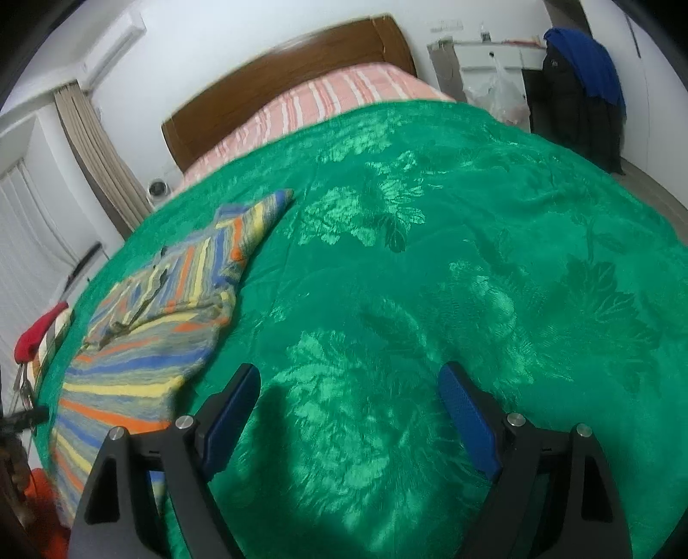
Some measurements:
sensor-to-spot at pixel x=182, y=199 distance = 815 mm
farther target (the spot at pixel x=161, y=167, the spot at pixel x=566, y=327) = The spot at pixel x=161, y=167
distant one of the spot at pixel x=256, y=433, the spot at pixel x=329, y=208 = The spot at pixel x=329, y=208
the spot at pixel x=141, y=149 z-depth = 1497 mm
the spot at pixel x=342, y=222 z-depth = 227 mm
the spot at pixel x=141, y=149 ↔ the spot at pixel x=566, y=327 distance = 2658 mm
